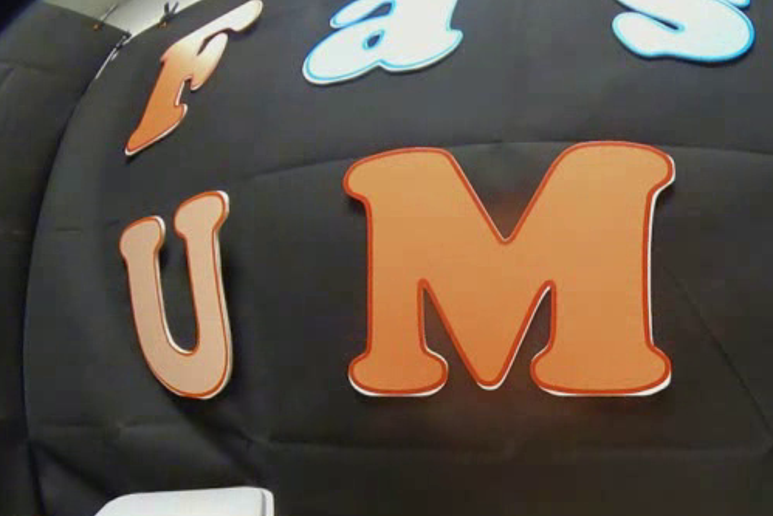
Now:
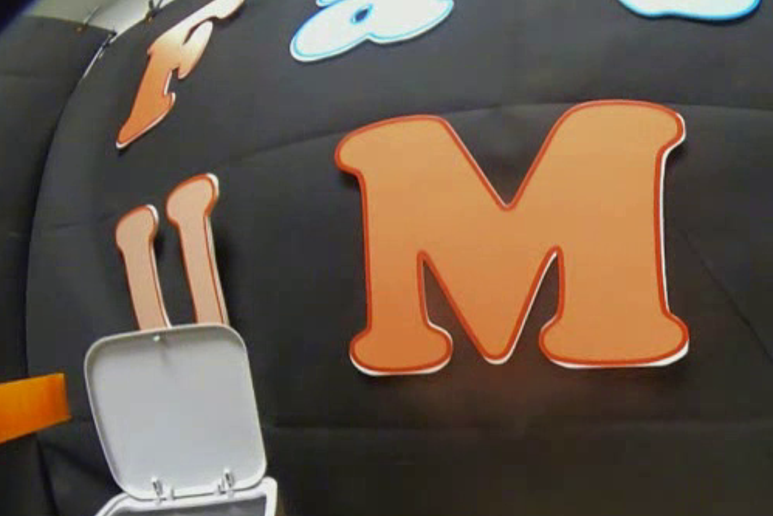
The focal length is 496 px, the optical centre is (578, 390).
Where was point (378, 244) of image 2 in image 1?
[381, 270]
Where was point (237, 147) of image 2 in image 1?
[247, 166]
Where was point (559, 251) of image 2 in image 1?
[553, 285]
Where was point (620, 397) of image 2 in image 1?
[605, 423]
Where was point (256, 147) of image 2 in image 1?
[266, 167]
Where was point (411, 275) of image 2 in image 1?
[411, 301]
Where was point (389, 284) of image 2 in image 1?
[390, 309]
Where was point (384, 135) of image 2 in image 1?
[391, 165]
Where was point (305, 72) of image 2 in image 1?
[317, 94]
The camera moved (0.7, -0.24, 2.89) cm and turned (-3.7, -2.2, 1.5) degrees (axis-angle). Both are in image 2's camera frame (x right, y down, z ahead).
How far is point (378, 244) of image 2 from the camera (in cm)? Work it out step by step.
Match in image 1: (381, 270)
Lens distortion: too large to triangulate
Depth ≈ 47.8 cm
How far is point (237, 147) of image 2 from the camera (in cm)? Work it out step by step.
Match in image 1: (247, 166)
Lens distortion: too large to triangulate
Depth ≈ 44.8 cm
